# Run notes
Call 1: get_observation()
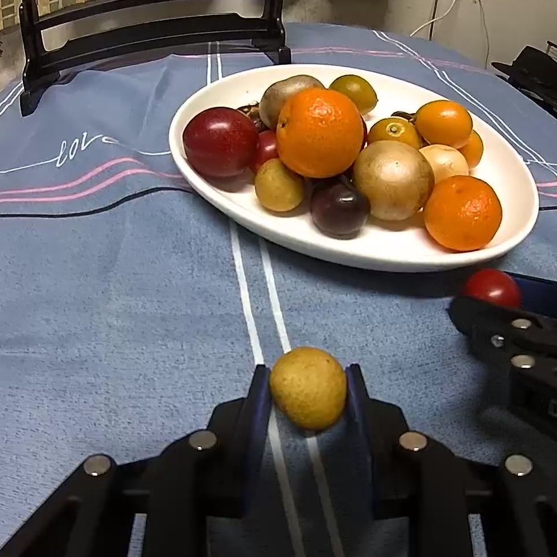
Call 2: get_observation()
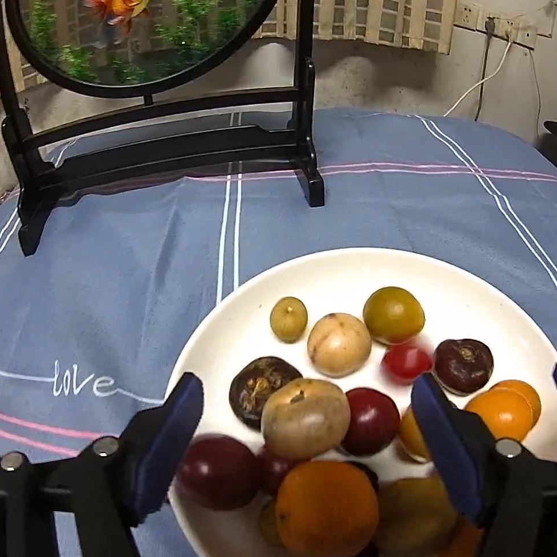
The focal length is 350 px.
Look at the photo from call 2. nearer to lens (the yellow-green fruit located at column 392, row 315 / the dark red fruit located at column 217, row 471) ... dark red fruit
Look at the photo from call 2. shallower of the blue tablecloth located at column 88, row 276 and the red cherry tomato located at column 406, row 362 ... red cherry tomato
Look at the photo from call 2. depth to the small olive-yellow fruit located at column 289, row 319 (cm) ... 23
